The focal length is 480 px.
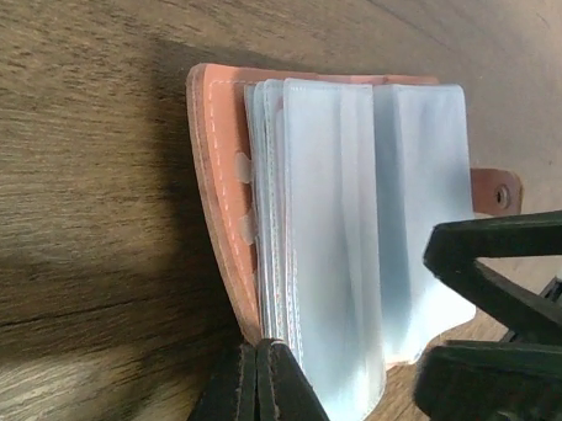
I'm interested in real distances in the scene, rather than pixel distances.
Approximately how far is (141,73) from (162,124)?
0.036 feet

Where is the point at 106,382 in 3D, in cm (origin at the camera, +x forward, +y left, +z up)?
(8.8, 3.2, -3.2)

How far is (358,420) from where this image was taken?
5.08 inches

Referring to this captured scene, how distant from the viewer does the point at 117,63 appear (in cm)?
8.8

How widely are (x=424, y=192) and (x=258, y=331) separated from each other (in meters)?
0.093

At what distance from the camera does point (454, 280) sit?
0.154 metres

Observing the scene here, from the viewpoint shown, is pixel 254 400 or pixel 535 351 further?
pixel 535 351

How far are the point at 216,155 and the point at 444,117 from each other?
0.382ft

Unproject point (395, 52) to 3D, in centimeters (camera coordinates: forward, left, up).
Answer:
(18.8, -4.4, 6.1)

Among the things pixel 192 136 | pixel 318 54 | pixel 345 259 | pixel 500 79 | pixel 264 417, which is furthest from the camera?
pixel 500 79

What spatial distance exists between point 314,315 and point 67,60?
7.4 centimetres

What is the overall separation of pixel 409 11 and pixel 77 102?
15.9 centimetres

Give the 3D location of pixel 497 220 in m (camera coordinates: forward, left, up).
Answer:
(0.144, -0.063, -0.003)

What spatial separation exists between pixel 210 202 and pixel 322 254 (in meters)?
0.034

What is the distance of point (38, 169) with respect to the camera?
0.076 meters

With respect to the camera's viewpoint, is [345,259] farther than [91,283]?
Yes

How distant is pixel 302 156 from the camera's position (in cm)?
10.5

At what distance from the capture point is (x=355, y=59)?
16.2cm

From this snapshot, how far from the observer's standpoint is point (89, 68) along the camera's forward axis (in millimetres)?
83

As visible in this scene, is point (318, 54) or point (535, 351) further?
point (318, 54)

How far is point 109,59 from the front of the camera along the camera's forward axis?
3.39 inches

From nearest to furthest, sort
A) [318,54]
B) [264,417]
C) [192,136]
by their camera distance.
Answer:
[264,417]
[192,136]
[318,54]

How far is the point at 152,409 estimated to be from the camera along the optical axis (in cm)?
9.7
